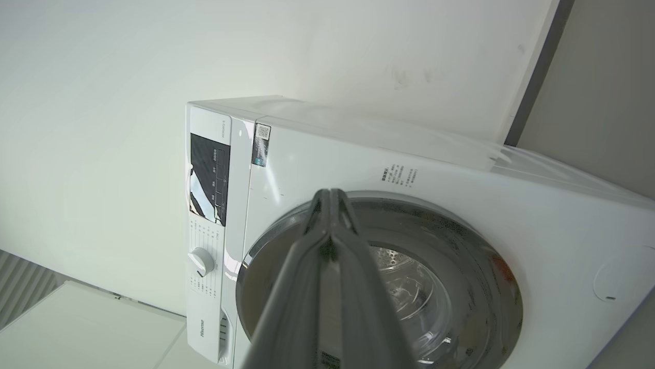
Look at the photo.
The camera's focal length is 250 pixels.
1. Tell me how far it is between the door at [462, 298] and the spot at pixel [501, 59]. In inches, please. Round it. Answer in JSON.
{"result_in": 31}
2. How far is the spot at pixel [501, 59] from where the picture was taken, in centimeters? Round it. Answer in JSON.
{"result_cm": 81}
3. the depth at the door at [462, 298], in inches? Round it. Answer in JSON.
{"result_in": 17}
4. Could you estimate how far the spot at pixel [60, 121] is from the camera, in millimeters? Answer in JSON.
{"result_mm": 1137}
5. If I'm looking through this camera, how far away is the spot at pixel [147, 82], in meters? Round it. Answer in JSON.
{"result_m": 1.02}
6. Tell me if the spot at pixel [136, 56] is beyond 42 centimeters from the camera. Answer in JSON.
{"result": true}
